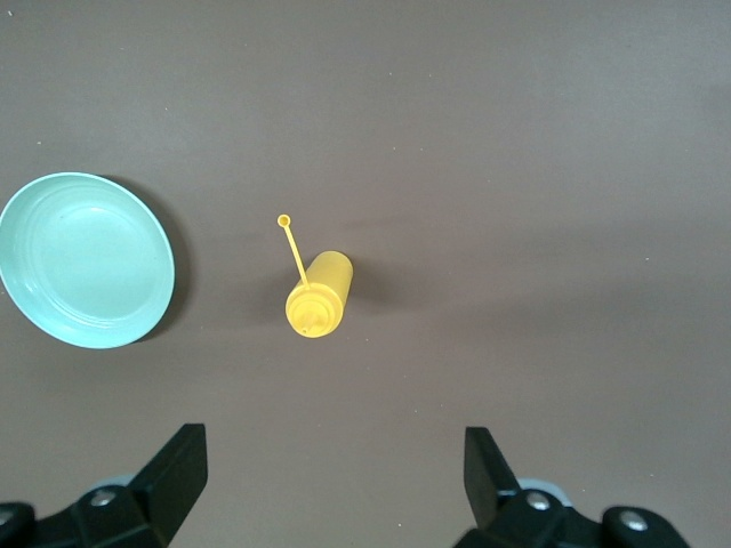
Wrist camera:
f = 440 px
Operator: How far apart sideways are the gripper tips and the yellow squeeze bottle, and in what direction, in millimetres?
Robot: 29mm left
Operator: If the gripper moves 300mm in the direction it points, is it still short of the yellow squeeze bottle, or not? (yes/no)
Robot: No
Operator: How much do I need to move up or down, in my own frame, to center the gripper on the yellow squeeze bottle, in millimetres?
Robot: 17mm up
